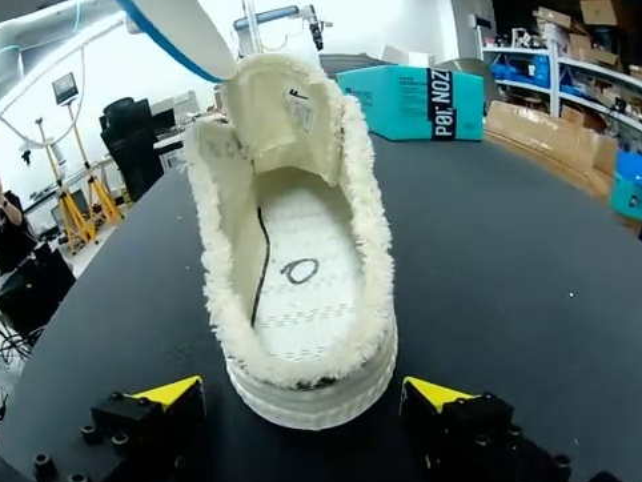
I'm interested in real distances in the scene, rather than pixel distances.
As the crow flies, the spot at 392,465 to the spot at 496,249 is 17.1 cm.
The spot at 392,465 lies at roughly 7.8 cm from the camera.
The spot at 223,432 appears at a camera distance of 9.5 cm.
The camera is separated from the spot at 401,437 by 8.8 cm.
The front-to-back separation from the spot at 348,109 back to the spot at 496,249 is 6.0 cm.
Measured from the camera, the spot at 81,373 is 11.6 cm away.
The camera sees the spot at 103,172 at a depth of 240.0 cm.
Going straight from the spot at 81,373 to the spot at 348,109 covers 22.3 cm.
